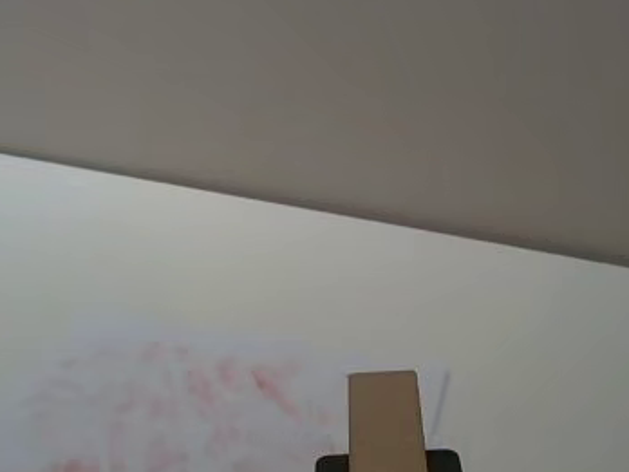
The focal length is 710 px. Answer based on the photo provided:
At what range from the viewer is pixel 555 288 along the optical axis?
1.358ft

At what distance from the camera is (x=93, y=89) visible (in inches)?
21.93

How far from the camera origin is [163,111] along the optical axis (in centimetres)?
53.8

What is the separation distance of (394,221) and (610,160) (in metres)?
0.150

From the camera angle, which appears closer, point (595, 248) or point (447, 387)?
point (447, 387)

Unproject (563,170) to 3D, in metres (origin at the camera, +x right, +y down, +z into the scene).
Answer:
(0.151, -0.039, 0.427)

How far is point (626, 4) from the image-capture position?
37.0cm

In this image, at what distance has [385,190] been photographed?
48.7cm

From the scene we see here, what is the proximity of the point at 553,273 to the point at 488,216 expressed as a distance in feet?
0.196

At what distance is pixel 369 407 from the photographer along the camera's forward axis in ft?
0.563

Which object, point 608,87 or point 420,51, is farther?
point 420,51

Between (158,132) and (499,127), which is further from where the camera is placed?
(158,132)

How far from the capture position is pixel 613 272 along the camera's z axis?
42.6cm

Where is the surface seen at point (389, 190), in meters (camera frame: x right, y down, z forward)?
(0.052, -0.030, 0.486)

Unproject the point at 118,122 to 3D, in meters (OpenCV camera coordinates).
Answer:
(-0.148, -0.086, 0.561)

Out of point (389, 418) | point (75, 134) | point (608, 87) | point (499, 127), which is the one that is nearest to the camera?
point (389, 418)

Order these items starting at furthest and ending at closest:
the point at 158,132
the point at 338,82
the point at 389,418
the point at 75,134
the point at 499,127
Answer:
the point at 75,134 > the point at 158,132 > the point at 338,82 > the point at 499,127 > the point at 389,418

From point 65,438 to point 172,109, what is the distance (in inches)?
10.87

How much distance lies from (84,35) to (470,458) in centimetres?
40.8

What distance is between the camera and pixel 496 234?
466 mm

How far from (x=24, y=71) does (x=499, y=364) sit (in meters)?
0.433

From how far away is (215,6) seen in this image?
1.569 ft

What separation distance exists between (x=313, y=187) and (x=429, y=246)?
0.099 meters
